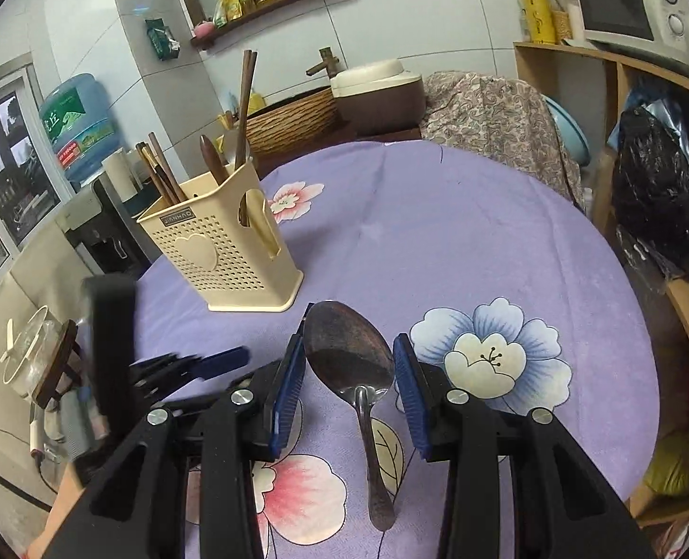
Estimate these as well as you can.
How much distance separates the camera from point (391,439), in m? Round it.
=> about 0.19 m
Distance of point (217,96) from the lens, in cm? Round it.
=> about 104 cm
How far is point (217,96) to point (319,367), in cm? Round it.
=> about 138 cm
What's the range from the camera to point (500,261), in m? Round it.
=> about 0.27 m
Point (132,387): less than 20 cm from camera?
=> yes
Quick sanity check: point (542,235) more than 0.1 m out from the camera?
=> yes
